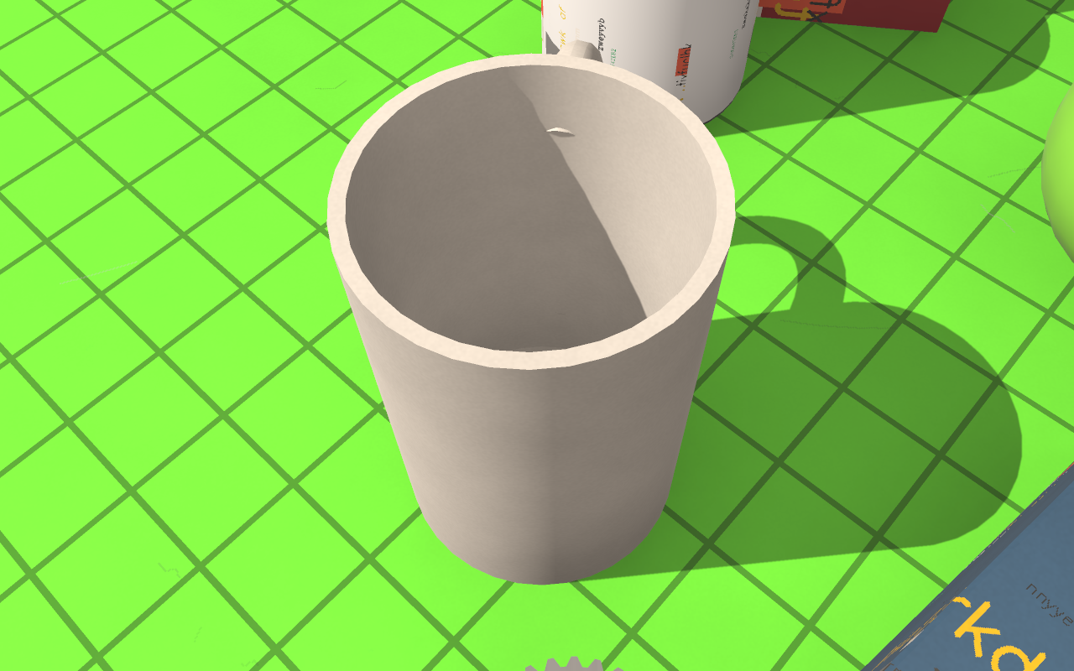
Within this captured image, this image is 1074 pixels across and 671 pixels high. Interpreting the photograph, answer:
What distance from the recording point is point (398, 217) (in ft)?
0.61

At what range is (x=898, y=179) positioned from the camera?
0.29 m

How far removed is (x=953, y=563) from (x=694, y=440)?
67 mm

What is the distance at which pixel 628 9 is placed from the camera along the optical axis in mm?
256

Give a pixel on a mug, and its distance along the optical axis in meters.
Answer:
(534, 262), 0.223 meters

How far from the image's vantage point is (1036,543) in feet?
0.45

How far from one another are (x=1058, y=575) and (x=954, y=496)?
106 mm

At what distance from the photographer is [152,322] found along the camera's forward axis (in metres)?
0.27

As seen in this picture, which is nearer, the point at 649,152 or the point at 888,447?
the point at 649,152

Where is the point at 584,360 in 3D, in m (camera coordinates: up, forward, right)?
(-0.004, 0.139, 0.007)

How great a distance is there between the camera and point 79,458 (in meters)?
0.25

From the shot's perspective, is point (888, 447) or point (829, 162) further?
point (829, 162)

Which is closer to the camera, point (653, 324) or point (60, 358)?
point (653, 324)

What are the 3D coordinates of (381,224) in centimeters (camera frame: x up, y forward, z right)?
(2.1, 17.9, -2.9)

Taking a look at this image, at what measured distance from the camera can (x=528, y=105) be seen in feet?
0.59

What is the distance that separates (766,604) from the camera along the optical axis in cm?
22.2

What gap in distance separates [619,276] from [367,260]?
6.7cm

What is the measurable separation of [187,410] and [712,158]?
0.16 m
